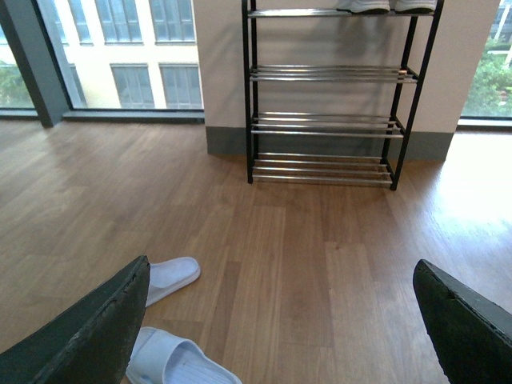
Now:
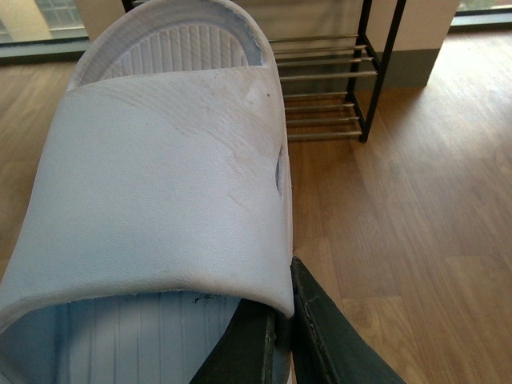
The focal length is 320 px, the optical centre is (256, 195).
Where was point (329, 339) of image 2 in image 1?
on the gripper
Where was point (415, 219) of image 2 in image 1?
hidden
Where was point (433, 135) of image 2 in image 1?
[452, 208]
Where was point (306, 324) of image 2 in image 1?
on the gripper
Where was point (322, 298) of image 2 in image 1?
on the gripper
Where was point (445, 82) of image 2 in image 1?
[463, 164]
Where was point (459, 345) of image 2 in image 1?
out of view
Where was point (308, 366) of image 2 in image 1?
on the gripper
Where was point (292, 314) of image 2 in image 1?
on the gripper
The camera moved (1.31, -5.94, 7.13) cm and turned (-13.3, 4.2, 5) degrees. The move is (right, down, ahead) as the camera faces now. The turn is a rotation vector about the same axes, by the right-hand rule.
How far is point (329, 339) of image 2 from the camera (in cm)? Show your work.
In image 1: it moves with the camera, so can't triangulate
Depth ≈ 6.5 cm
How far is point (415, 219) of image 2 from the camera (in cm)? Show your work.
In image 1: hidden, so can't triangulate
Depth ≈ 64.6 cm
